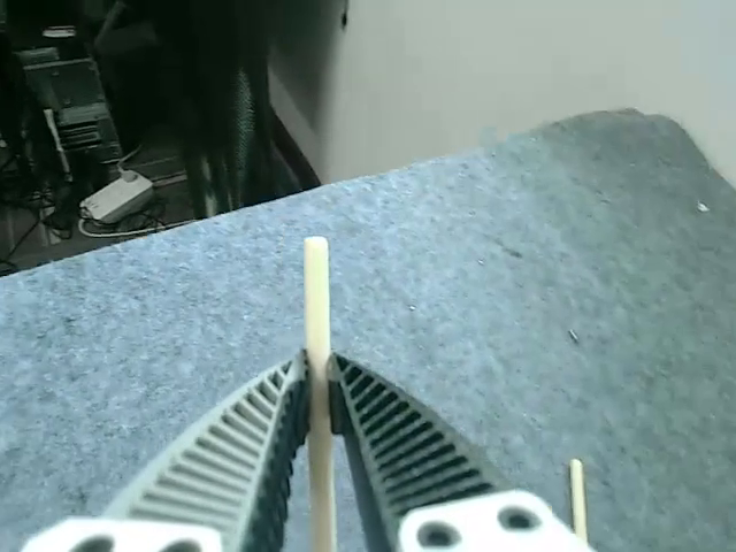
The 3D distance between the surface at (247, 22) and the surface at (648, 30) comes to 56.6 cm.
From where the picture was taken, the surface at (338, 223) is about 37.9 cm away.
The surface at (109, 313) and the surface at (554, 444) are 27.6 cm apart.
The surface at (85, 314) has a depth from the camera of 31.6 cm.
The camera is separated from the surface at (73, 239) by 122.2 cm.
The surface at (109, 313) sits 31.8 cm from the camera.
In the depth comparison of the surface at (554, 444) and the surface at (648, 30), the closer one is the surface at (554, 444).
